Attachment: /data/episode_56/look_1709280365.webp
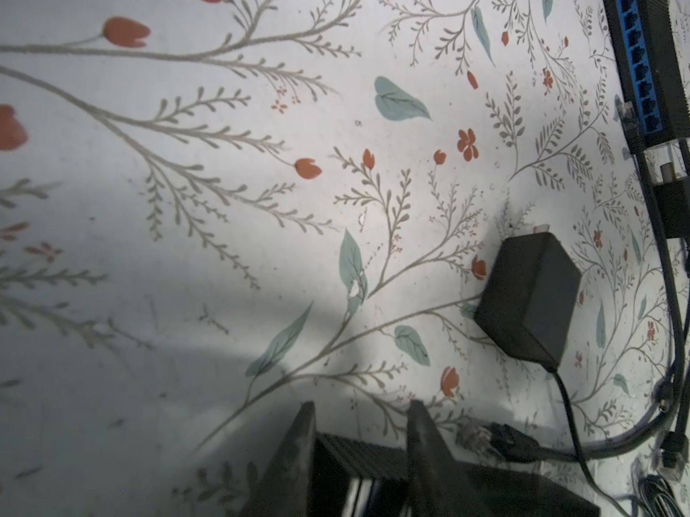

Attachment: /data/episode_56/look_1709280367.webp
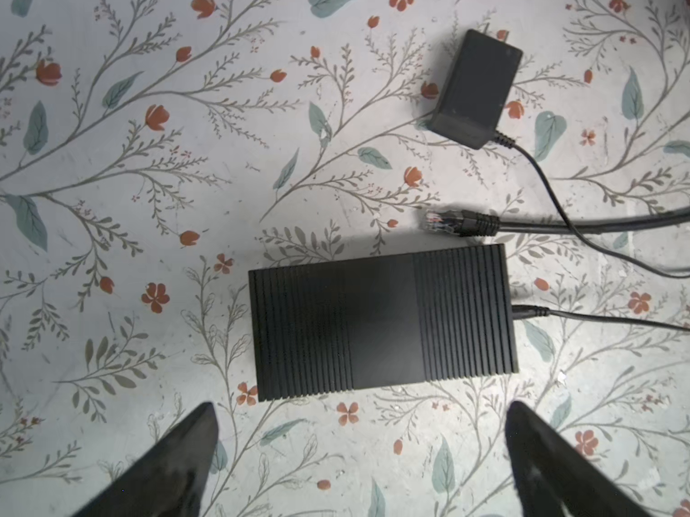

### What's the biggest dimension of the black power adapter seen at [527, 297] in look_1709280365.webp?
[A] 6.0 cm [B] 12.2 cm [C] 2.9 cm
A

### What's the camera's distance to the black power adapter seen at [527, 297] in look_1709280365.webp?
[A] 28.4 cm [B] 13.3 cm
B

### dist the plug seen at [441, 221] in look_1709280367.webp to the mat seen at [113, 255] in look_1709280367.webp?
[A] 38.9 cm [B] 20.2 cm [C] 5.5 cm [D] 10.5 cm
B

